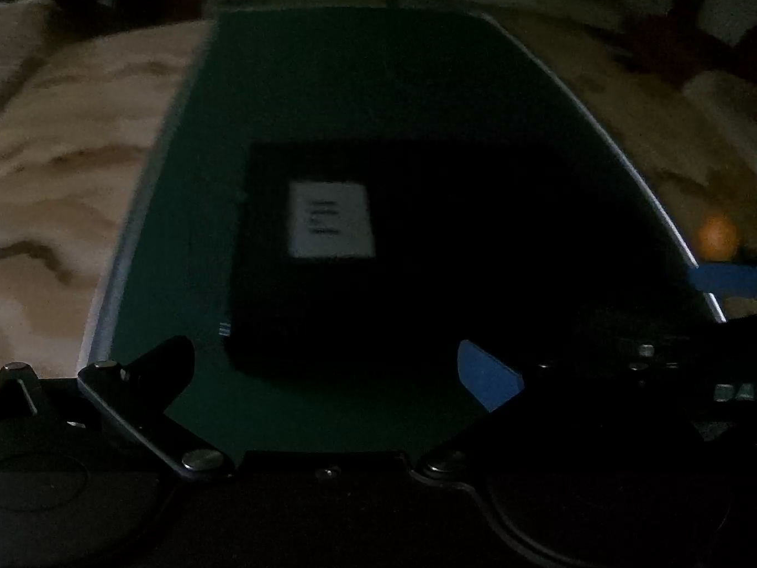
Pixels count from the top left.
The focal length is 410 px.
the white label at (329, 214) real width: 0.05 meters.
